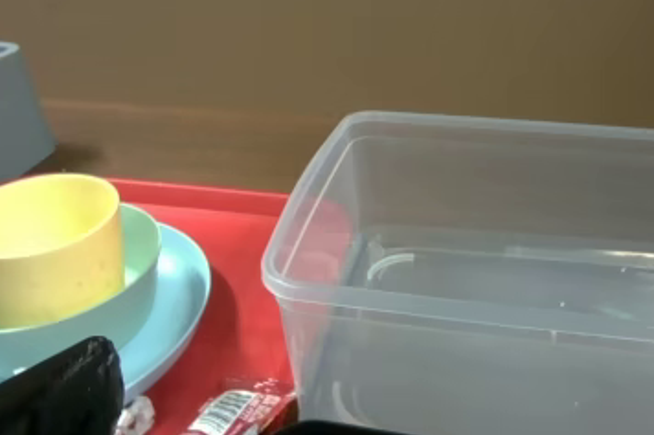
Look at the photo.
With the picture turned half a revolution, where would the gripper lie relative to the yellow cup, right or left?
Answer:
Left.
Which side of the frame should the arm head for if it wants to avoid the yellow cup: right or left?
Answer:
Right.
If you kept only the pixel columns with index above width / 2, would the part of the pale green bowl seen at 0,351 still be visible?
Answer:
No.
